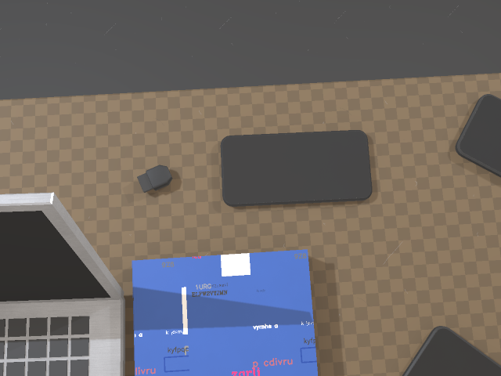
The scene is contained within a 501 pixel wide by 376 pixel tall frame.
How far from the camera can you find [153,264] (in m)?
0.486

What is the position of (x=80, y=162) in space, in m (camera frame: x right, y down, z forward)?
(-0.167, -0.025, 0.530)

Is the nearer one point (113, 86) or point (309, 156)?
point (309, 156)

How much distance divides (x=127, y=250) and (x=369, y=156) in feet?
0.816

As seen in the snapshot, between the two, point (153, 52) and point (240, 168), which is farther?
point (153, 52)

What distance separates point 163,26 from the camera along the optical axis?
1.447 metres

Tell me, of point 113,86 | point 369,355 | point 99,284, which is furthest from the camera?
point 113,86

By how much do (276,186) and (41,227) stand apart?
23.4 centimetres

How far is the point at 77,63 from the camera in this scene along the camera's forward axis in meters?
1.428

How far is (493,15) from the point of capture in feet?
4.782

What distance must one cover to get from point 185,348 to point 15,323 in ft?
0.518

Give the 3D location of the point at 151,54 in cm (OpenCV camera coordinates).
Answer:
(-26.2, -35.3, 143.3)

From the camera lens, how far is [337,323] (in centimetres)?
50.4

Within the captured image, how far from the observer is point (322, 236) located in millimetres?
519

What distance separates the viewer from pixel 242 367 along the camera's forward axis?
1.543 feet

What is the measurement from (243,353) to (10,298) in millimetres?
211

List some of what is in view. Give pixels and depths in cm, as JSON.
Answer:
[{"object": "phone", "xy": [295, 168], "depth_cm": 52.2}]

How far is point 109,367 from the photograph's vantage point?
485 mm
